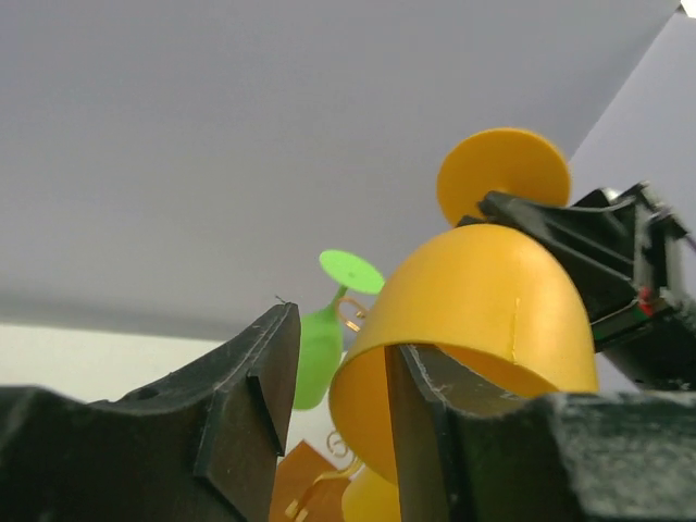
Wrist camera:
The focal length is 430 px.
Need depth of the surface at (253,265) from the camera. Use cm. 77.7
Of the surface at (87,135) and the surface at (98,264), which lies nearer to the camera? surface at (87,135)
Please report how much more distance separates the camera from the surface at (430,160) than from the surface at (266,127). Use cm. 15.9
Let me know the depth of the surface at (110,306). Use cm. 70.3
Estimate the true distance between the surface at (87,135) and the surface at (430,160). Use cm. 55.4
